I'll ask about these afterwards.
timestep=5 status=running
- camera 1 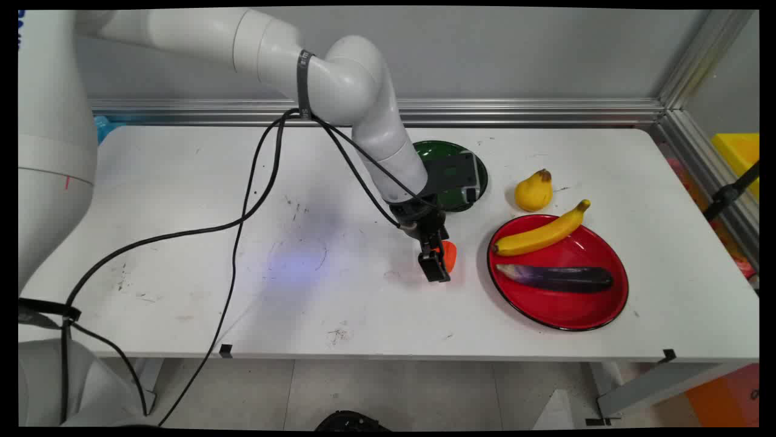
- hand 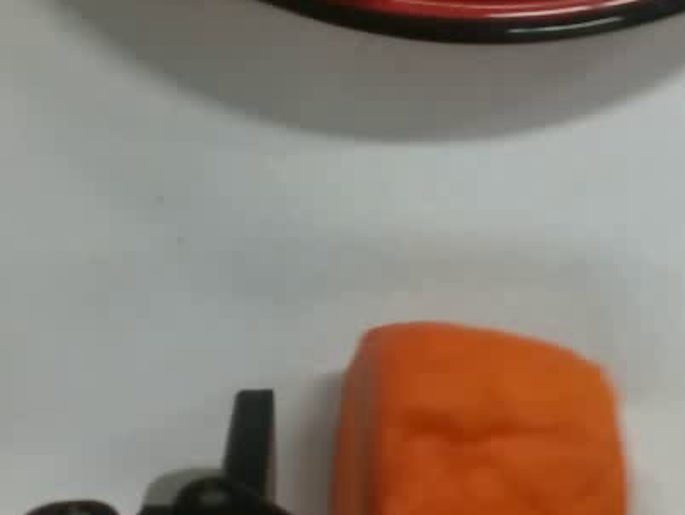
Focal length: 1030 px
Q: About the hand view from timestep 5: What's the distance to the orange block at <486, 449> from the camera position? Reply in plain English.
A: Roughly 17.9 cm.
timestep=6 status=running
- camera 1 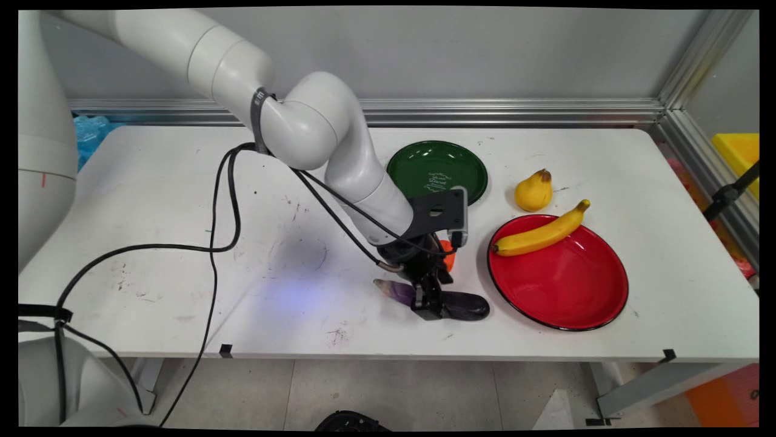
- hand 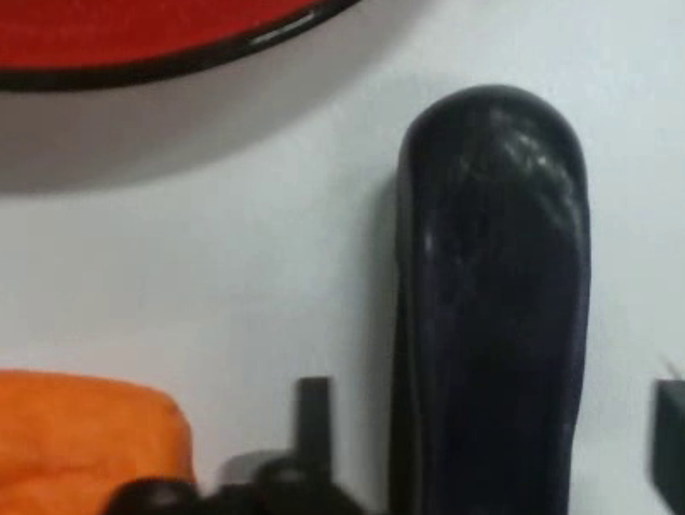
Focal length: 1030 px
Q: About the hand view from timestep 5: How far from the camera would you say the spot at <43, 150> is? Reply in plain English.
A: I'd say 23.6 cm.
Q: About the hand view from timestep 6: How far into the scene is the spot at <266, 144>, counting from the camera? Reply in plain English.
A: Around 24.9 cm.
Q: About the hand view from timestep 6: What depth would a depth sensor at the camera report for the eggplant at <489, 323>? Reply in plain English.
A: Close to 21.2 cm.
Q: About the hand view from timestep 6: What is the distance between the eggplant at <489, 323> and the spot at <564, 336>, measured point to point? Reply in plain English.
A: My estimate is 1.6 cm.
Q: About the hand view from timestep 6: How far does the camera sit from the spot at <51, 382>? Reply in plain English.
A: I'd say 19.1 cm.
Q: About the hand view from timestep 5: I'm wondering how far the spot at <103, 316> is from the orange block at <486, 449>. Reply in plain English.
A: Straight line: 9.8 cm.
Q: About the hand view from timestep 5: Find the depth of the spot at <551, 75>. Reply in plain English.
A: Approximately 24.4 cm.
